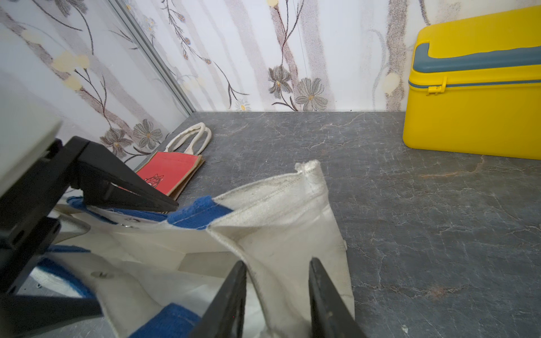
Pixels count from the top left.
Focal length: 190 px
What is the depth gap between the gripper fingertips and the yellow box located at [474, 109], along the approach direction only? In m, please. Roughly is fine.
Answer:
approx. 0.22 meters
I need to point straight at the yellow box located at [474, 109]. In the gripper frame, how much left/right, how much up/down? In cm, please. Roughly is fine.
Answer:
29 centimeters to the right, then 3 centimeters up
